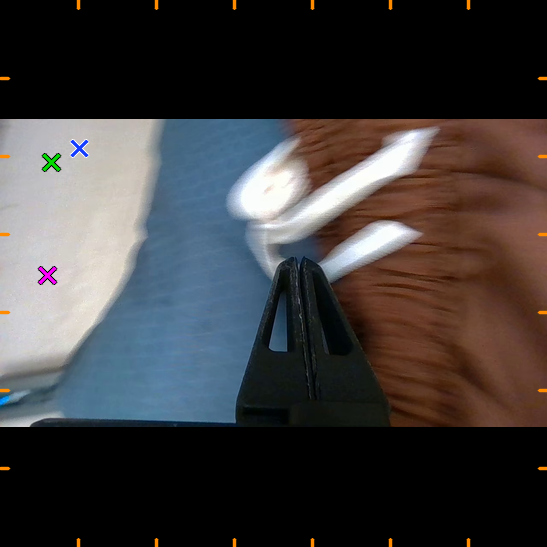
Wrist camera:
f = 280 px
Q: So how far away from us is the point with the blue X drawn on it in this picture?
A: 0.838 m
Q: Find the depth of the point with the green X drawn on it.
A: 0.836 m
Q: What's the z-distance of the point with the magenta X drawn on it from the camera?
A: 0.824 m
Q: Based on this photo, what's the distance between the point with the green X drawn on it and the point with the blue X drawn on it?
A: 0.096 m
